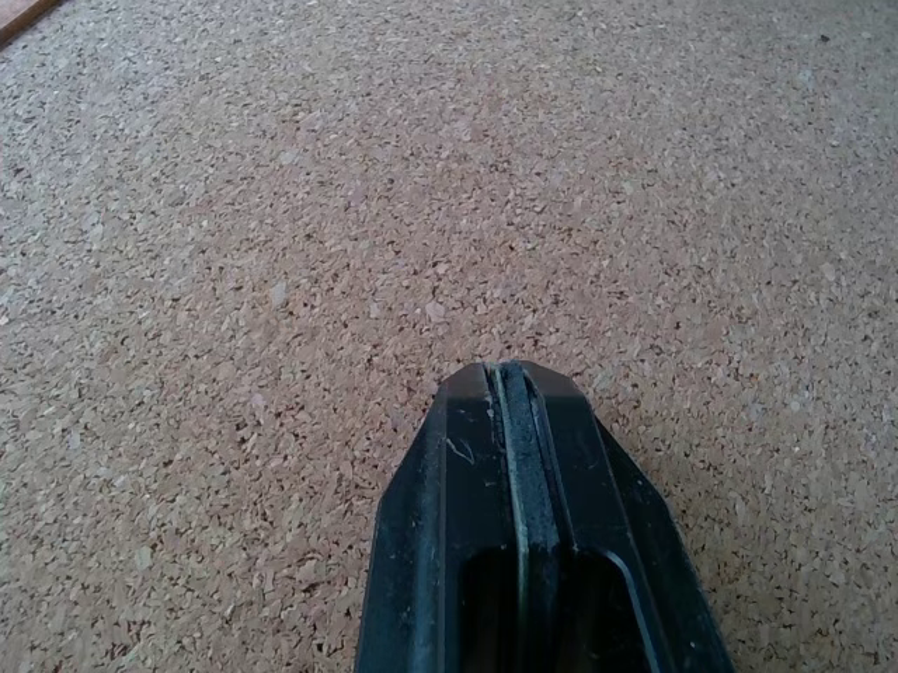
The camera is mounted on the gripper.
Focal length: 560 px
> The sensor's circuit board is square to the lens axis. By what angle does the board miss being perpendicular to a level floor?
62 deg.
